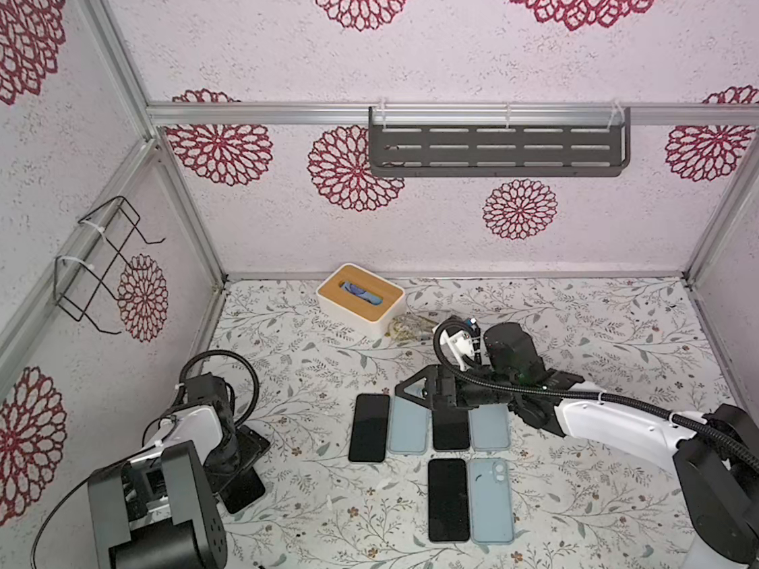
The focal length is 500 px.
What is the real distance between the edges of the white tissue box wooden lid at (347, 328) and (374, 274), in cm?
15.0
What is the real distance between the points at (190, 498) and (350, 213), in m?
0.793
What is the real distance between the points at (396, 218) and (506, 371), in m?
0.572
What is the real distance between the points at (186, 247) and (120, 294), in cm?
28.4
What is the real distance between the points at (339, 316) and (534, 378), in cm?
53.4
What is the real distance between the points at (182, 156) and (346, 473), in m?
0.717
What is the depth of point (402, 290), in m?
1.127
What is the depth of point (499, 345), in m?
0.691
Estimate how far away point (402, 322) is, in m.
1.100
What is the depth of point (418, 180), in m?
1.069
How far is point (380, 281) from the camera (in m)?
1.153
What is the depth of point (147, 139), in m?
0.948
